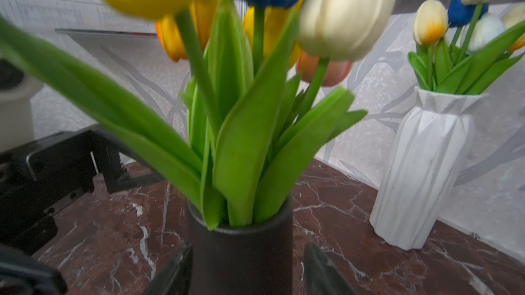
Operator: If things can only be pushed leftward in the camera's view, which of the white vase at (434,136) or the black vase at (242,279) should be pushed to widen the gap between them?
Robot: the black vase
Operator: Of the two upright gridlines in a rule-of-thirds overlay, which one, right or left, is more distant from the white vase at (434,136)?
Robot: left
